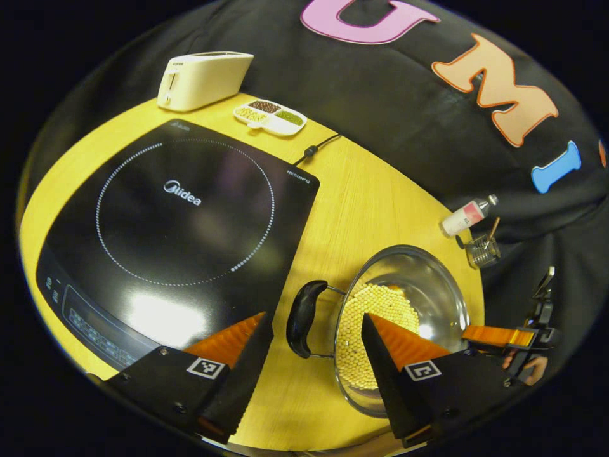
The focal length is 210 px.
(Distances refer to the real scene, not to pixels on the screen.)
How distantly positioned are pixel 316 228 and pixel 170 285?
202 mm

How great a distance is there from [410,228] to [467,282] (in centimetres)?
28.1

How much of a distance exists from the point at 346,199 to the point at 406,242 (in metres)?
0.155

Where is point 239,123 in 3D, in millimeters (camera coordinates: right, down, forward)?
(-136, -242, 347)

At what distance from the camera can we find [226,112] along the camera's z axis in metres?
0.356

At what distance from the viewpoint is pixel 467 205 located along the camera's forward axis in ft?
1.273

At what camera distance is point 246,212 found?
7.60 inches

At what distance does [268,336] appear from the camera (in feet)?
0.413

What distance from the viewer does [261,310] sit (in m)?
0.152

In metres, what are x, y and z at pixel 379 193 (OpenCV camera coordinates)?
(0.158, -0.086, 0.403)

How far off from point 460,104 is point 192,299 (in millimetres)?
625

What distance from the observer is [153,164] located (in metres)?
0.170

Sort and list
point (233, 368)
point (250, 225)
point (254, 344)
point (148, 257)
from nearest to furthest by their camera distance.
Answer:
point (233, 368)
point (254, 344)
point (148, 257)
point (250, 225)

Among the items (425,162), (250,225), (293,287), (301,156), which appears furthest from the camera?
(425,162)

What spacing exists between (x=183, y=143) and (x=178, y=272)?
0.589 feet

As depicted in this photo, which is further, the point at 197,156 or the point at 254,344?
the point at 197,156

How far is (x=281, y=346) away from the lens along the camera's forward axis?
0.172 metres

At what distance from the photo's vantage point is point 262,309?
152 mm

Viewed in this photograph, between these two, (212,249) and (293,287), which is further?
(293,287)

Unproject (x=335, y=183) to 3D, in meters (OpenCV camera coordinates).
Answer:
(0.056, -0.094, 0.357)

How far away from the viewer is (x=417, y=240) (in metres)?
0.380

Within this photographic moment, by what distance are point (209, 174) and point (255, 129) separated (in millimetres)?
223

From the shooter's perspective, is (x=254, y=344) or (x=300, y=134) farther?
(x=300, y=134)
